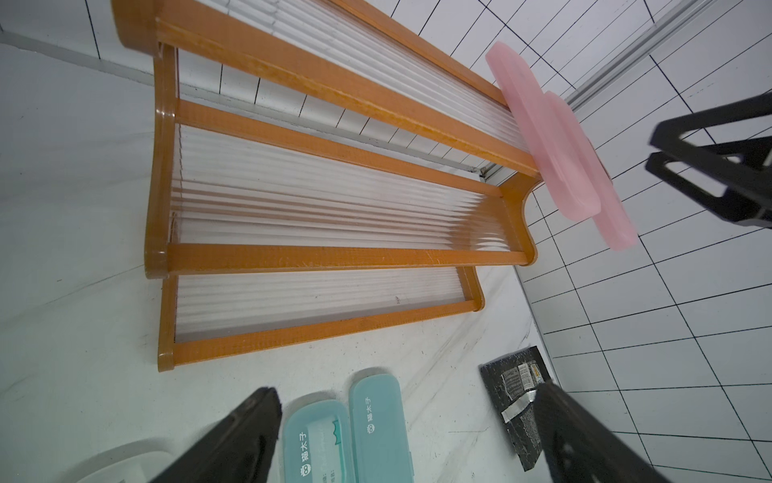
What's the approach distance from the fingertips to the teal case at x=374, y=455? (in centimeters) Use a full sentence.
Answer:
The approach-axis offset between the TCP and the teal case at x=374, y=455 is 13.1 cm.
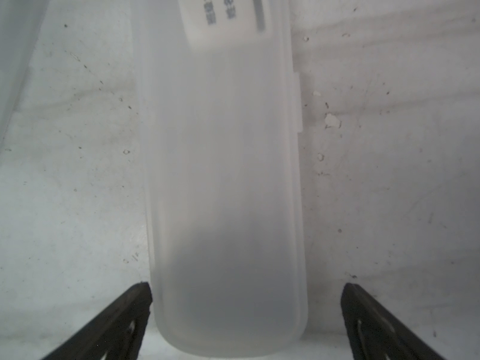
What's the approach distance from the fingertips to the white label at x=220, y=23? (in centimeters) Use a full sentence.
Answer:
The approach-axis offset between the TCP and the white label at x=220, y=23 is 7.0 cm.
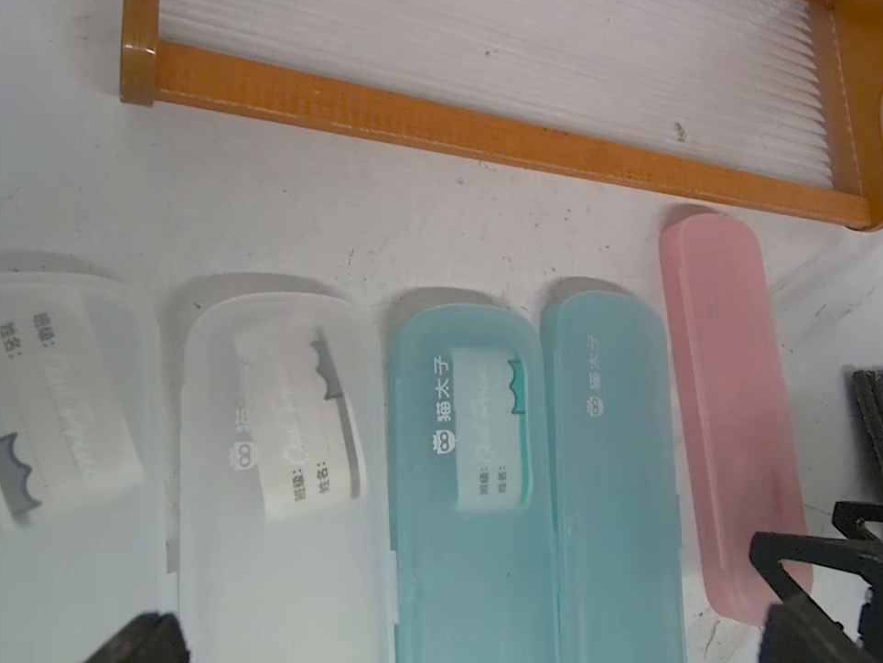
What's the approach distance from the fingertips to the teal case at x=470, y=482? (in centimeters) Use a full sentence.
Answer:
The approach-axis offset between the TCP and the teal case at x=470, y=482 is 14.9 cm.
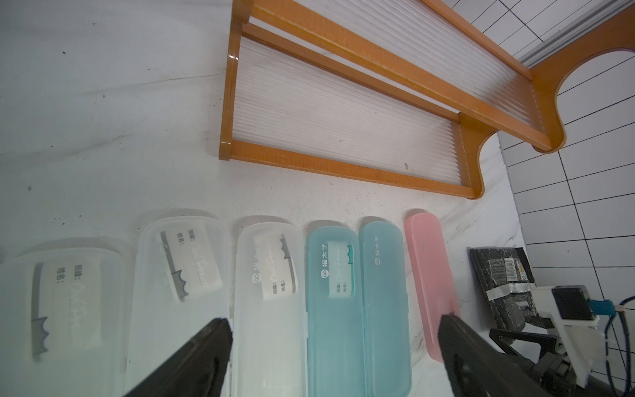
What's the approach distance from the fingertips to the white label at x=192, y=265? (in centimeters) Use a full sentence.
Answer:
The approach-axis offset between the TCP and the white label at x=192, y=265 is 11.0 cm.
